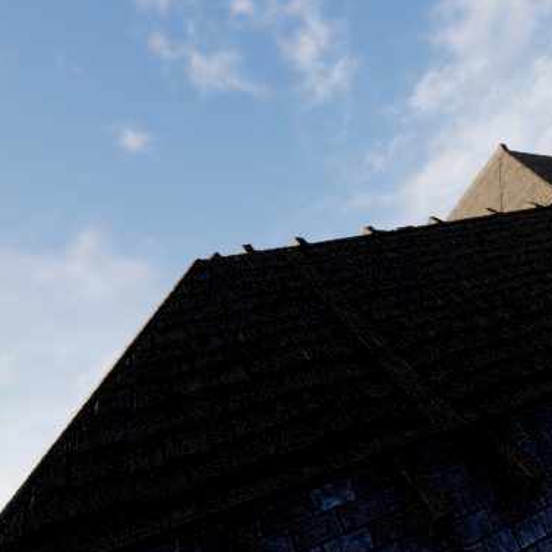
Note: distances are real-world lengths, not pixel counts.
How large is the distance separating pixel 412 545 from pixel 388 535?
204 mm

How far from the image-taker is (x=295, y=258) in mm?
6566

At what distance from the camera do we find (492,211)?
853 centimetres

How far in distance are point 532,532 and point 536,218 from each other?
5.75m

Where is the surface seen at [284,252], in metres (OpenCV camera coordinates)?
(0.17, -0.36, 6.75)

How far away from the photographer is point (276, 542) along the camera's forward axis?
143 inches

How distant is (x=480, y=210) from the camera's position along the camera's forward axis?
21.3 meters

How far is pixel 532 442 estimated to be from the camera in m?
4.12

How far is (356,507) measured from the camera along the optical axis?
3.84 meters

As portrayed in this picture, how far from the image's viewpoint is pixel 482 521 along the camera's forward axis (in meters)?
3.70

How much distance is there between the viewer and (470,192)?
2341 centimetres

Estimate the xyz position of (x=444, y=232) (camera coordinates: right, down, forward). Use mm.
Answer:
(2810, -744, 7445)

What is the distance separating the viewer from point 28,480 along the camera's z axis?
11.3 feet

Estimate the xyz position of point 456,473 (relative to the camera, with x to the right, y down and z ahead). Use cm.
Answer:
(153, 164, 387)
